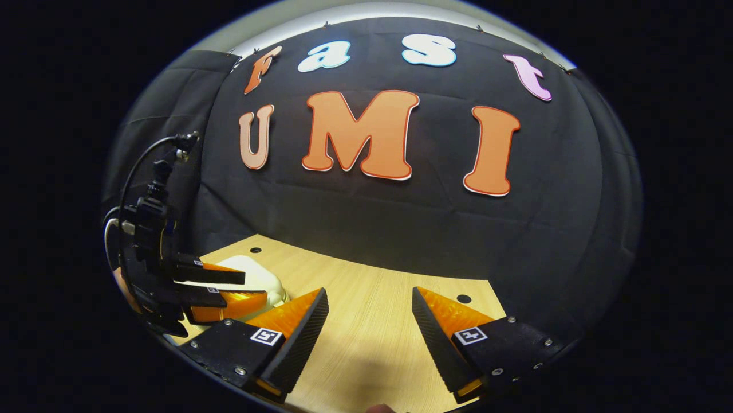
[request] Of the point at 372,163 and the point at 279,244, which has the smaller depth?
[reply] The point at 372,163.
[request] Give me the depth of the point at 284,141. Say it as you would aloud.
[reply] Five hundred ninety-two millimetres.
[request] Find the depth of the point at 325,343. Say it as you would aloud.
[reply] Three hundred ten millimetres.
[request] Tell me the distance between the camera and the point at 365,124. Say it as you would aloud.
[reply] Four hundred ninety-seven millimetres.
